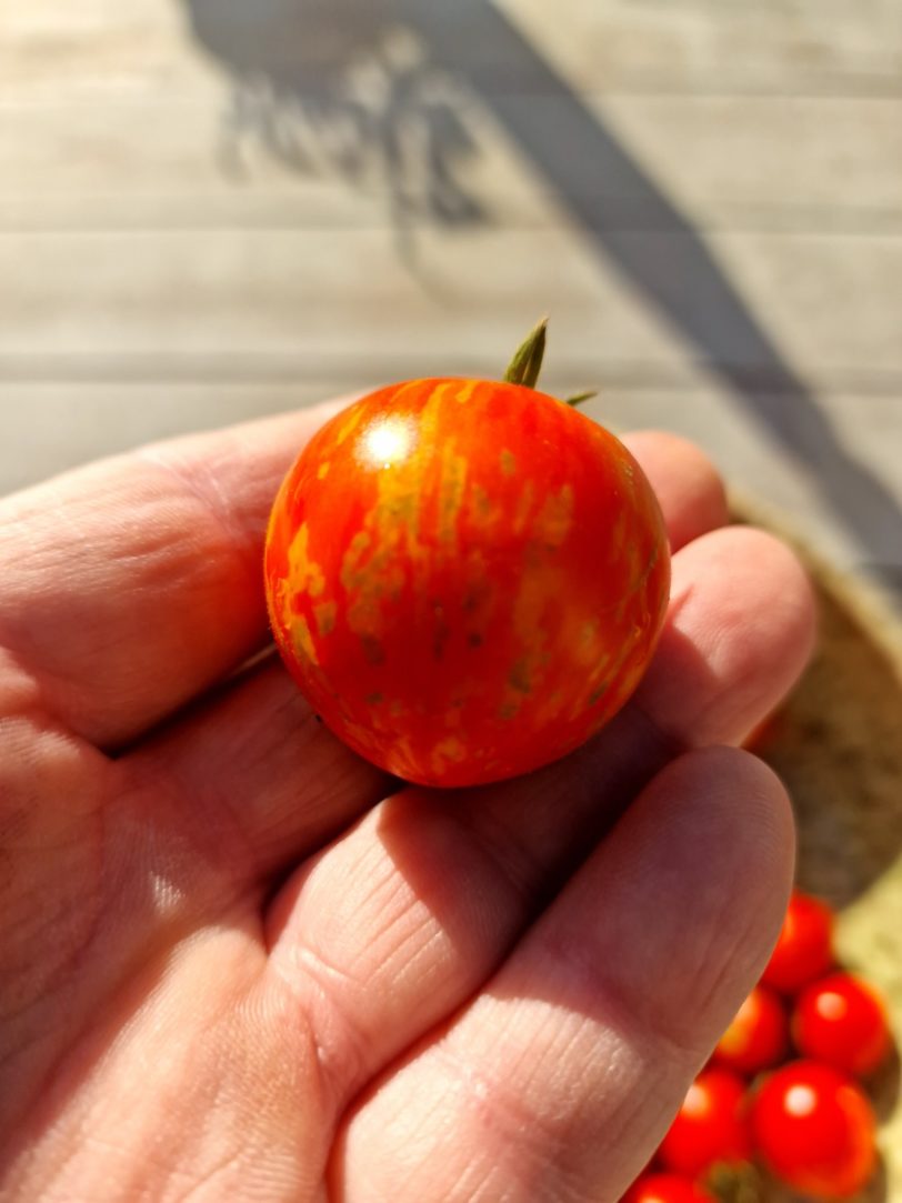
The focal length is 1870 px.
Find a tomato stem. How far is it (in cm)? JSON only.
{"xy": [528, 358], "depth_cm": 19.2}
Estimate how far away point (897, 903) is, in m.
0.241
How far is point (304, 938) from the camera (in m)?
0.196
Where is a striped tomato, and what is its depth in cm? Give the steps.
Position in the image: (464, 578)
Edges: (396, 387), (529, 769)
Size in pixels = √((529 - 396)² + (769 - 387)²) = 404 px
Real size ≈ 3.8 cm
Distance from the camera = focal length × real size / size in pixels = 1870 × 3.8 / 404 = 17.6 cm
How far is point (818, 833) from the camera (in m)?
0.247
